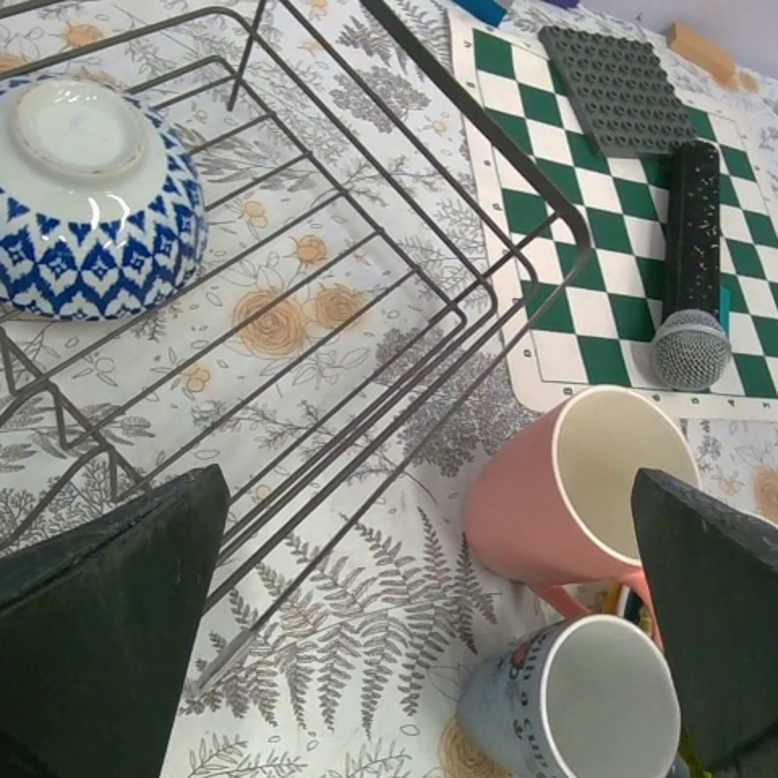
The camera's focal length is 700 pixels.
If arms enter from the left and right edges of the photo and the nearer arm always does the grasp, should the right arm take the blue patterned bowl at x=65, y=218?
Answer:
no
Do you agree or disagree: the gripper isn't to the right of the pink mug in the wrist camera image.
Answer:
agree
